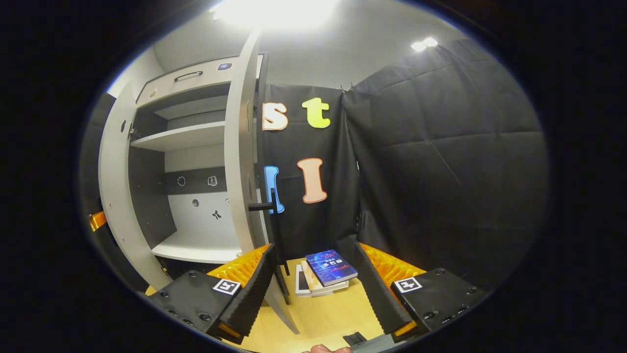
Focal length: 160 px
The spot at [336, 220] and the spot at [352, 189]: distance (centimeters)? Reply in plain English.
It's about 26.2 centimeters.
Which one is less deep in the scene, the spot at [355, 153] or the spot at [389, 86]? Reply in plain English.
The nearer one is the spot at [389, 86].
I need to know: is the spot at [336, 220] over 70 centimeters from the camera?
Yep
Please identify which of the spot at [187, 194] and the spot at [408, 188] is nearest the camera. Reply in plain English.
Should be the spot at [187, 194].
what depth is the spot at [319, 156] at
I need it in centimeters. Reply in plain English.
Somewhere near 100.6 centimeters.
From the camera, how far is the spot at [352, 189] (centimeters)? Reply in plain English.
101.7 centimeters, roughly.
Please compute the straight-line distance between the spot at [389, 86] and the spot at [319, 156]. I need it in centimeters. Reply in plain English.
About 65.6 centimeters, straight-line.
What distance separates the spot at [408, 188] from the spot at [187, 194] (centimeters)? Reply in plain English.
Looks like 97.8 centimeters.
